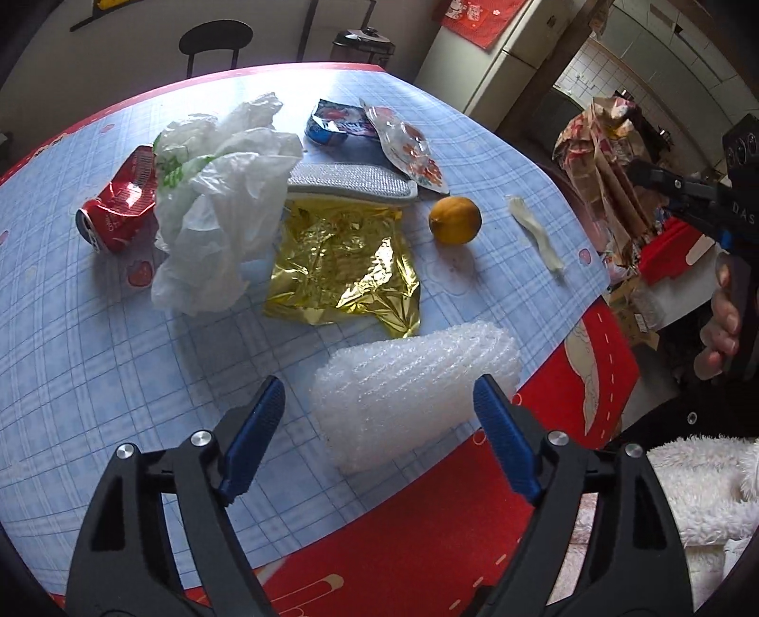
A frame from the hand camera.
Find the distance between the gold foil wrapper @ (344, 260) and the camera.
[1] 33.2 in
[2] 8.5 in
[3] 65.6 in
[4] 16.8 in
2

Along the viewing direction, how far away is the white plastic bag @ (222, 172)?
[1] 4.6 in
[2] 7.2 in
1

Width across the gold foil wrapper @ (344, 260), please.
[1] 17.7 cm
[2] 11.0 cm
2

